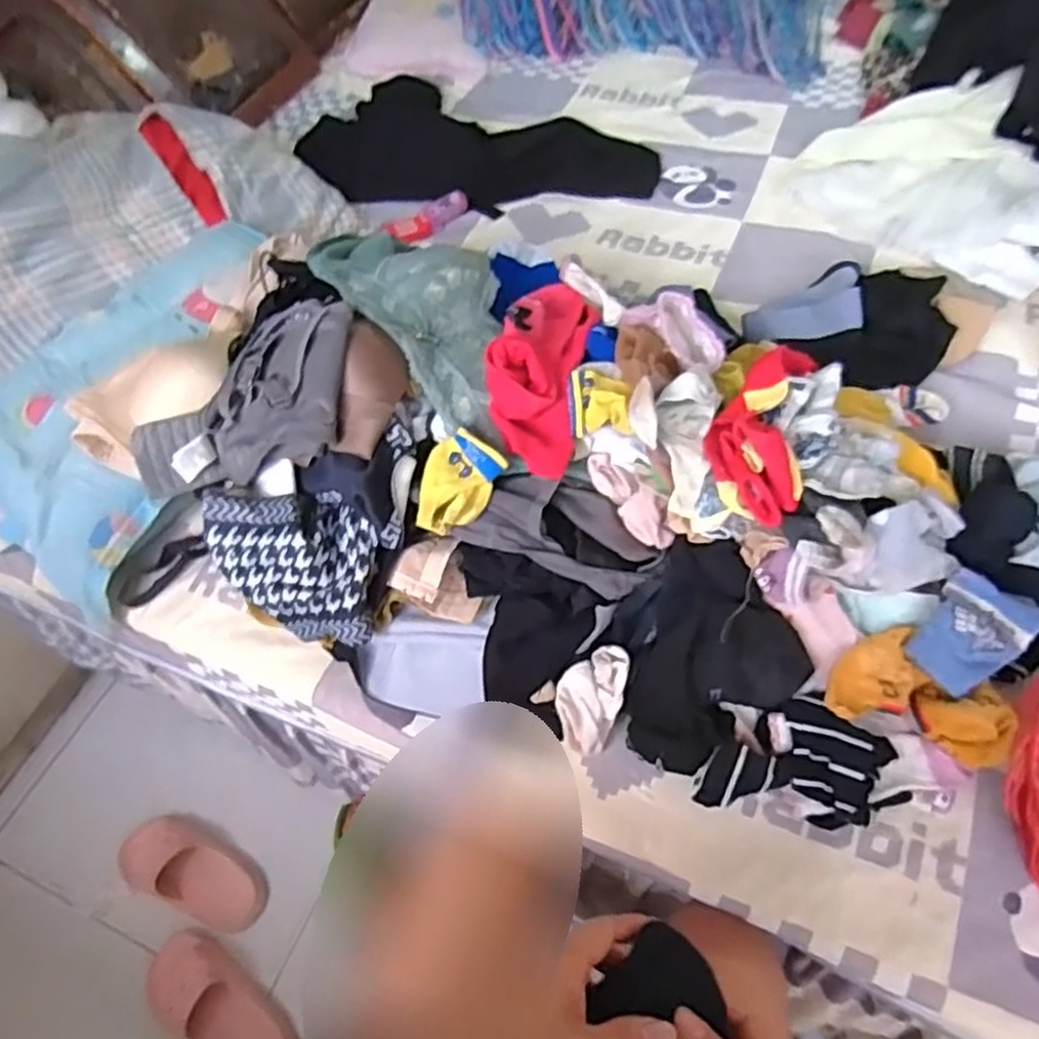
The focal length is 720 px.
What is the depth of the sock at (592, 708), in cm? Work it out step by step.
Edges: (603, 645), (582, 758)
True span ≈ 10.1 cm
Span in pixels = √((603 - 582)² + (758 - 645)²) = 115 px
Depth = focal length × true span / span in pixels = 720 × 10.1 / 115 = 63.2 cm
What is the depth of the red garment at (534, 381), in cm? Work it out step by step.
Edges: (562, 283), (527, 471)
True span ≈ 17.8 cm
Span in pixels = √((562 - 527)² + (471 - 283)²) = 191 px
Depth = focal length × true span / span in pixels = 720 × 17.8 / 191 = 67.1 cm
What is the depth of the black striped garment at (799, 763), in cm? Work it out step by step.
Edges: (708, 758), (910, 797)
True span ≈ 16.5 cm
Span in pixels = √((910 - 708)² + (797 - 758)²) = 206 px
Depth = focal length × true span / span in pixels = 720 × 16.5 / 206 = 57.7 cm
